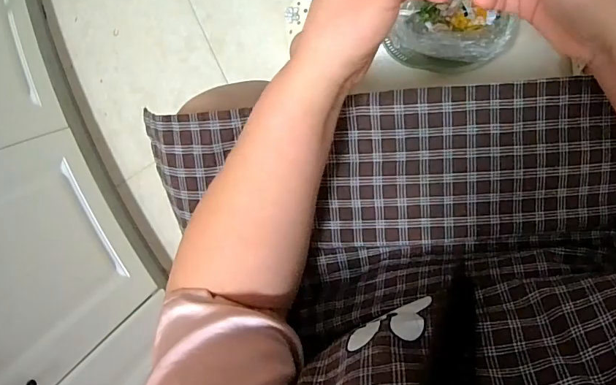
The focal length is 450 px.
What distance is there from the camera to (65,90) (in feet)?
3.356

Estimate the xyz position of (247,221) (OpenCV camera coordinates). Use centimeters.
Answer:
(-4.2, 2.1, 30.9)

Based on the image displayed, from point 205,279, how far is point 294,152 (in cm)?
12.0

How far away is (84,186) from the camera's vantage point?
96.4 cm

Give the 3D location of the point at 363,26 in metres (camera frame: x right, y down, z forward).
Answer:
(0.031, -0.097, 0.250)

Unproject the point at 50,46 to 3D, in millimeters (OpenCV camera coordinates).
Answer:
(-721, -340, 1028)

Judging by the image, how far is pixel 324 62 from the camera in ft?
0.869

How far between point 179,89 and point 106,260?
0.408 m

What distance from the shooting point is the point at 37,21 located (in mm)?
1043

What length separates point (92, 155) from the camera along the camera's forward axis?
3.417 ft

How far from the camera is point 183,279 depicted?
13.36 inches

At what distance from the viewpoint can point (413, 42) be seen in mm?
655

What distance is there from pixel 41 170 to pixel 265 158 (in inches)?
36.32

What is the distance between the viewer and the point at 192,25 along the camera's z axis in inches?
34.03

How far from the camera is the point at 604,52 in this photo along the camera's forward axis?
231mm
